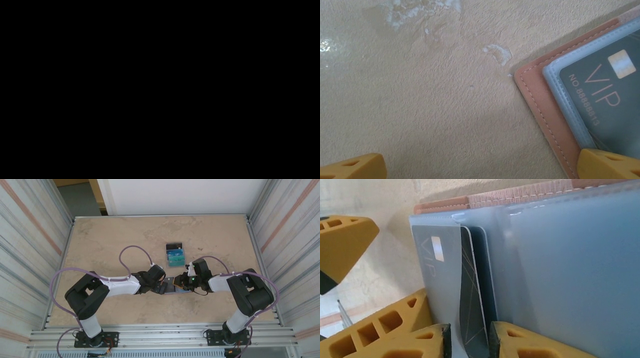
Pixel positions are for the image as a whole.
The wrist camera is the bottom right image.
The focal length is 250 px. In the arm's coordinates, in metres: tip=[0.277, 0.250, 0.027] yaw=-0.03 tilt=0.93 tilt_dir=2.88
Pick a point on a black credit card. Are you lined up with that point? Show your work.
Black credit card: at (472, 303)
Going straight down, the gripper lands at: (483, 327)
Offset right in the image ~ -0.005 m
Offset up in the image ~ 0.009 m
Image right, in the arm's axes = (cos(yaw), sin(yaw)) = (cos(-0.03), sin(-0.03)) = (1.000, -0.030)
Image up, in the arm's axes = (-sin(yaw), cos(yaw)) = (0.030, 1.000)
Move = offset right * image right + offset up * image up = -0.005 * (1.000, -0.030) + 0.009 * (0.030, 1.000) = (-0.005, 0.009) m
New position = tip + move = (0.277, 0.250) + (-0.005, 0.009) = (0.272, 0.259) m
Distance to move = sqrt((-0.005)**2 + 0.009**2) = 0.010 m
Lined up (within 0.02 m)? 0.010 < 0.02, so yes
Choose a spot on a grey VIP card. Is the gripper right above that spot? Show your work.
Grey VIP card: at (440, 278)
Going straight down, the gripper lands at: (483, 327)
Offset right in the image ~ -0.031 m
Offset up in the image ~ 0.010 m
Image right, in the arm's axes = (cos(yaw), sin(yaw)) = (cos(-0.03), sin(-0.03)) = (1.000, -0.030)
Image up, in the arm's axes = (-sin(yaw), cos(yaw)) = (0.030, 1.000)
Move = offset right * image right + offset up * image up = -0.031 * (1.000, -0.030) + 0.010 * (0.030, 1.000) = (-0.031, 0.011) m
New position = tip + move = (0.277, 0.250) + (-0.031, 0.011) = (0.246, 0.261) m
Distance to move = sqrt((-0.031)**2 + 0.011**2) = 0.033 m
Lined up (within 0.02 m)? 0.033 >= 0.02, so no
